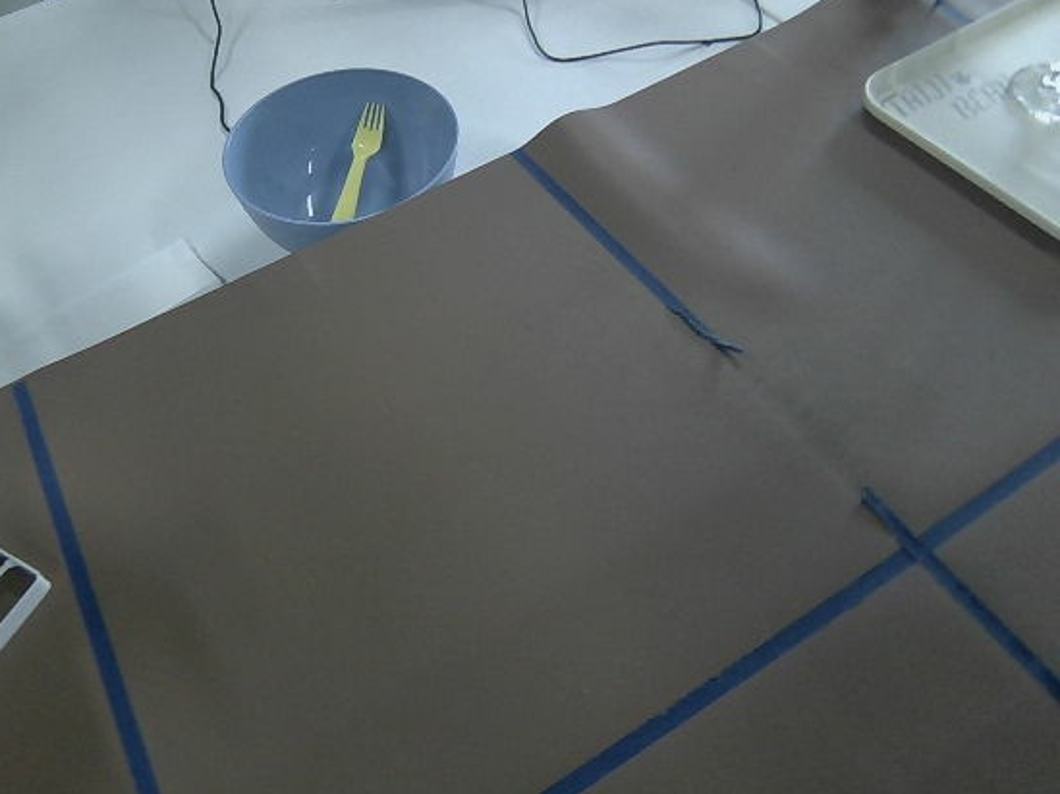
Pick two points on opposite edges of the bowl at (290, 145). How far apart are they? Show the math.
Actual size ≈ 19.3 cm
Opposite edges: (235, 193), (444, 99)
Size in pixels = √((444 − 235)² + (193 − 99)²) = 229 px
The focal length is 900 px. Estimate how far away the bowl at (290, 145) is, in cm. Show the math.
Distance from the camera = focal length × actual size ÷ size in pixels = 900 × 19.3 ÷ 229 = 75.9 cm
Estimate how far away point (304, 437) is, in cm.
55.4
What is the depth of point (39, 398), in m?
0.589
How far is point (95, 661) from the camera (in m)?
0.478
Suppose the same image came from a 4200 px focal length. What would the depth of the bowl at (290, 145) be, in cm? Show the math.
Distance from the camera = focal length × actual size ÷ size in pixels = 4200 × 19.3 ÷ 229 = 354.0 cm
